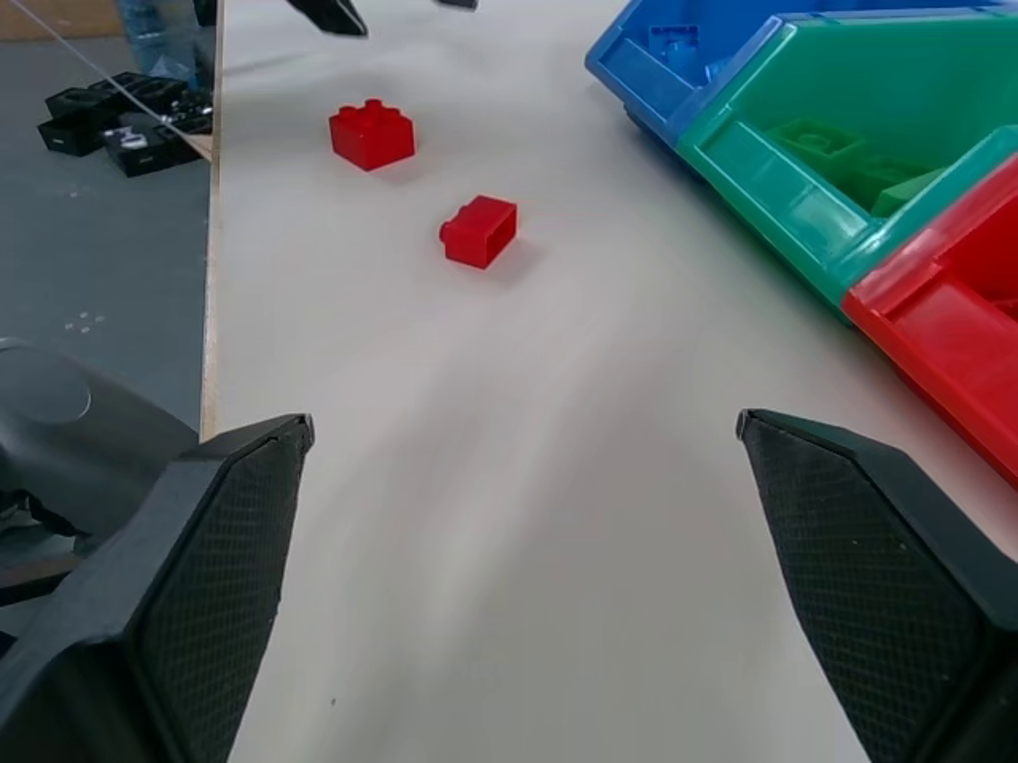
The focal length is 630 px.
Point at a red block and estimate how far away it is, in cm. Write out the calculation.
Position in the image: (373, 135)
Edge pixels: (333, 145), (412, 122)
Size in pixels = √((412 − 333)² + (145 − 122)²) = 82 px
Actual size ≈ 4.3 cm
Depth = focal length × actual size ÷ size in pixels = 630 × 4.3 ÷ 82 = 33.0 cm
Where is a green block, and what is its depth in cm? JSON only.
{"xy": [824, 139], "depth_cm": 26.8}
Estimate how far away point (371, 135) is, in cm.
31.0
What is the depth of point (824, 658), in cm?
8.0
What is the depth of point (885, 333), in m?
0.20
